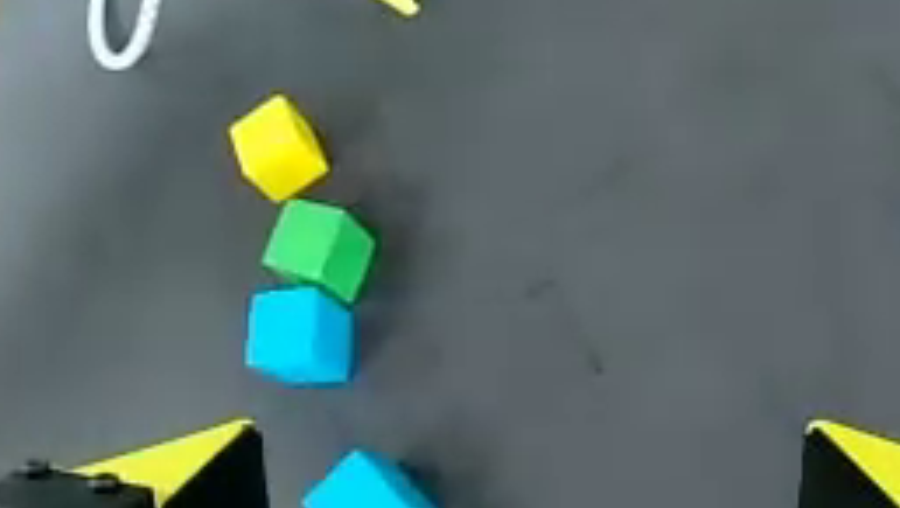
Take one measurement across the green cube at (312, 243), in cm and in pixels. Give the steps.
Real span: about 4.3 cm
Edges: (273, 227), (370, 267)
Span in the image = sqrt((370 - 273)^2 + (267 - 227)^2) = 105 px
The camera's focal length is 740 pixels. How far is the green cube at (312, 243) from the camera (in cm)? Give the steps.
Depth = focal length * real span / span in the image = 740 * 4.3 / 105 = 30.3 cm
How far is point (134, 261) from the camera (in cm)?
33.4
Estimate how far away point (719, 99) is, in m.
0.304
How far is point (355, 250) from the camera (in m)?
0.293
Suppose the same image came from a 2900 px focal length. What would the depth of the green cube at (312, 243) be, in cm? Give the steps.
Depth = focal length * real span / span in the image = 2900 * 4.3 / 105 = 118.8 cm
